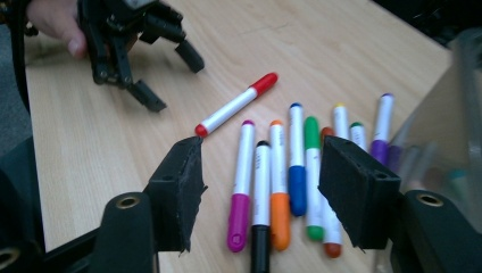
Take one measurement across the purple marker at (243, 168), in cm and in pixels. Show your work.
True span ≈ 13.3 cm
Edges: (235, 252), (249, 120)
Span in pixels = sqrt((249 - 235)^2 + (252 - 120)^2) = 133 px
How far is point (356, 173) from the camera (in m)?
0.077
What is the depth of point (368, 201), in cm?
7.2
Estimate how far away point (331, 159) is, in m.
0.093
